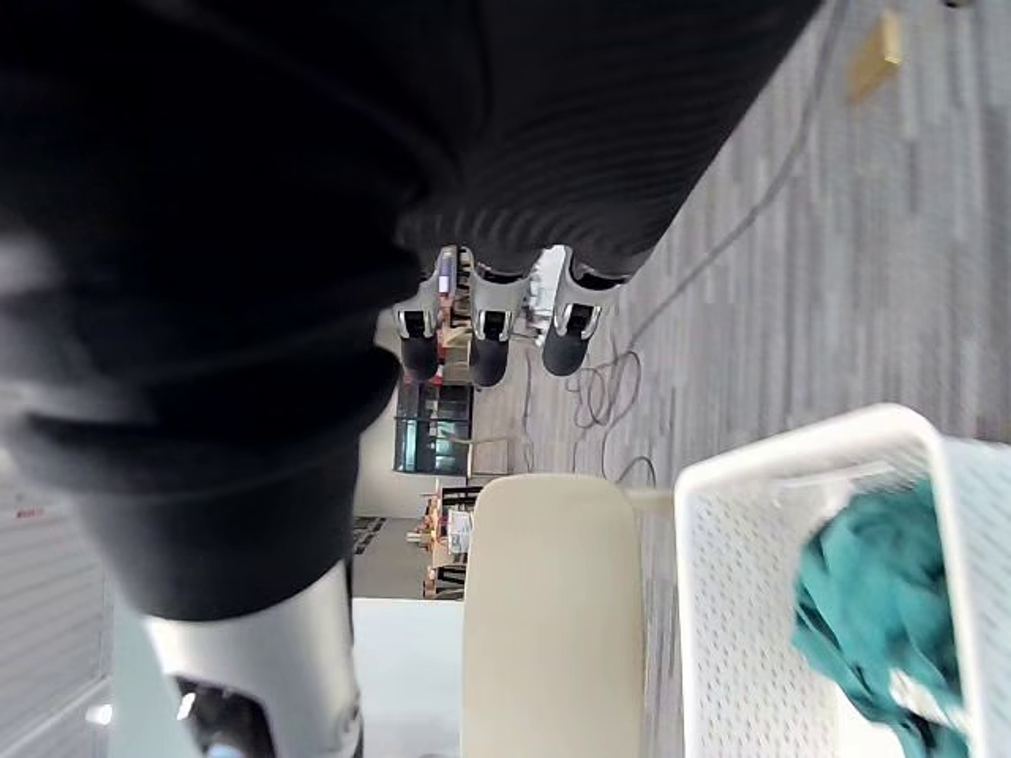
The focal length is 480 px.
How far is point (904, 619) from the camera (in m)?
0.292
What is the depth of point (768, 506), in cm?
44.3
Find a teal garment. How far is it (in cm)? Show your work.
Position in the image: (872, 588)
Edge pixels: (854, 498), (885, 722)
Size in the image = √((885 − 854)² + (722 − 498)²) = 226 px
Actual size ≈ 15.2 cm
Depth = focal length × actual size ÷ size in the image = 480 × 15.2 ÷ 226 = 32.3 cm
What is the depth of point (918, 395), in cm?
78.0
